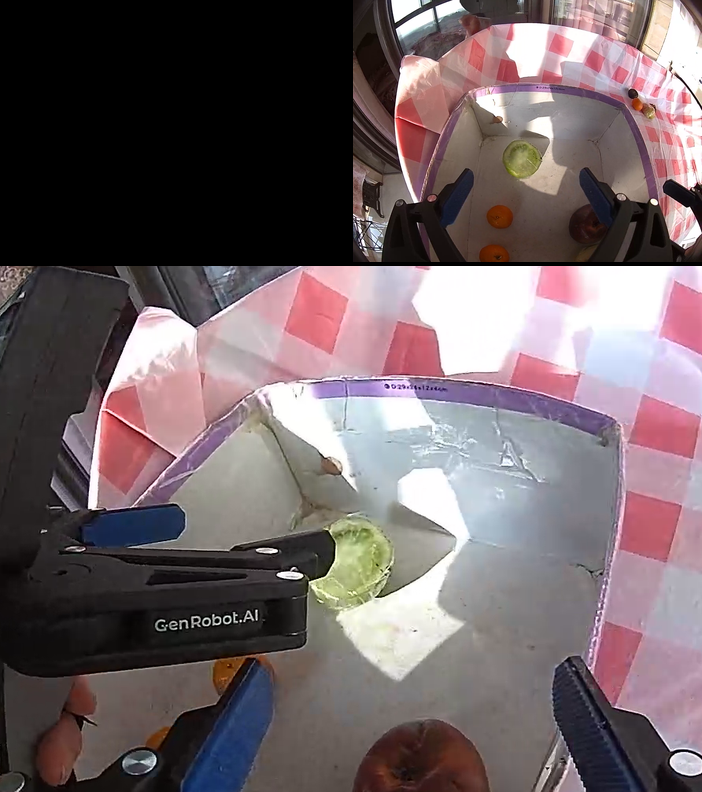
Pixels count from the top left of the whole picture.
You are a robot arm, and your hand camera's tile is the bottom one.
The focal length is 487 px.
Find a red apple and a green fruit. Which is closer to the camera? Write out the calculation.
Red apple: at (420, 789), depth: about 18.0 cm
Green fruit: at (353, 562), depth: about 30.3 cm
Comparison: 18.0 < 30.3
Closer to the camera: red apple
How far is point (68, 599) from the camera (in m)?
0.09
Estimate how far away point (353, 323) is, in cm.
39.4
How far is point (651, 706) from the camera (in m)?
0.23
